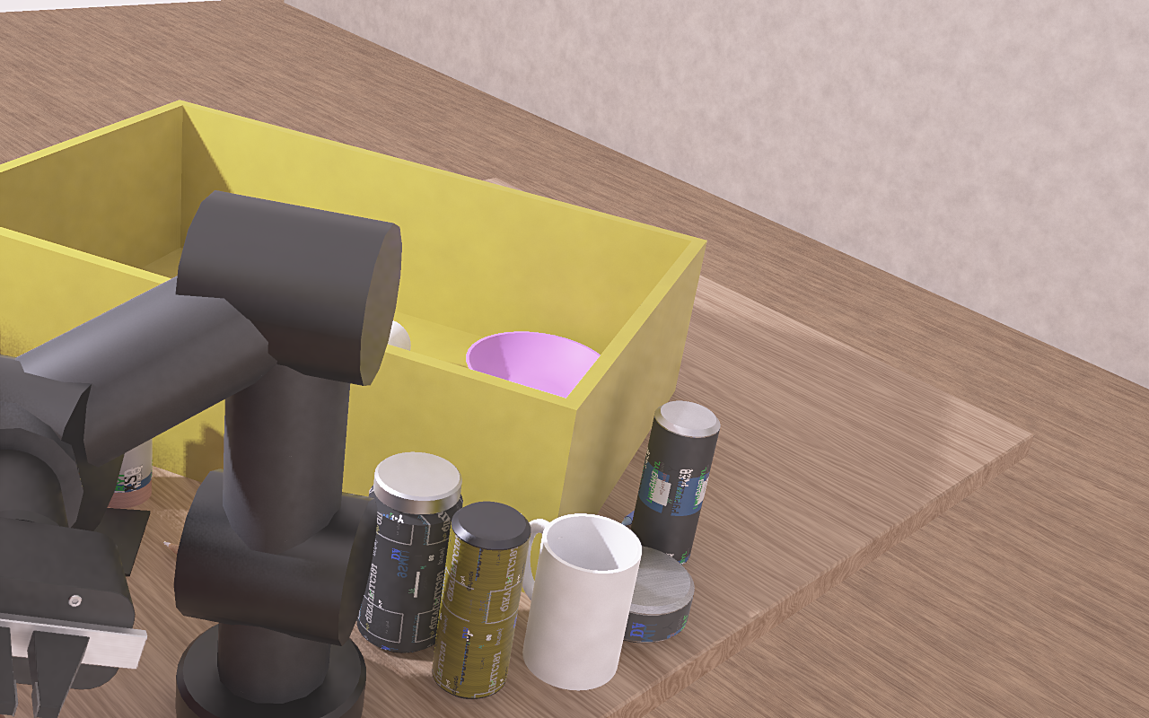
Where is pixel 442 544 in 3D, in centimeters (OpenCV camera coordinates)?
(-9.0, 12.7, 89.3)

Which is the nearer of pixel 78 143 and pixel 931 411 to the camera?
pixel 78 143

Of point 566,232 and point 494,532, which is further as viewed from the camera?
point 566,232

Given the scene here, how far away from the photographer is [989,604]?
2612 millimetres

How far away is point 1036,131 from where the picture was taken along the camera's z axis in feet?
12.268

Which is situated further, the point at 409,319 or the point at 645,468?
the point at 409,319

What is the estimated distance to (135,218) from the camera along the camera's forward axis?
1.379 metres

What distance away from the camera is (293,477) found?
0.742 m

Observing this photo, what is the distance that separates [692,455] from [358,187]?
0.542 m

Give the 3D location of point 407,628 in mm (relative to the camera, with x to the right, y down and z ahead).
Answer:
(-117, 189, 914)

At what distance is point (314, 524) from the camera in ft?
2.514

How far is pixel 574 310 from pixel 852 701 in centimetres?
124.1

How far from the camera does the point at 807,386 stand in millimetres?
1415

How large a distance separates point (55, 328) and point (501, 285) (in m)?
0.460

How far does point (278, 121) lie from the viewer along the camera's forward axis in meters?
4.595

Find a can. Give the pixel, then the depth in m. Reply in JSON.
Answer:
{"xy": [480, 599], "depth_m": 0.856}

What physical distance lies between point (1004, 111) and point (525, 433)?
3208 mm

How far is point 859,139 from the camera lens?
4.150 meters

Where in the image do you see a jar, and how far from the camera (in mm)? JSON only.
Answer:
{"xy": [409, 550], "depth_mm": 884}
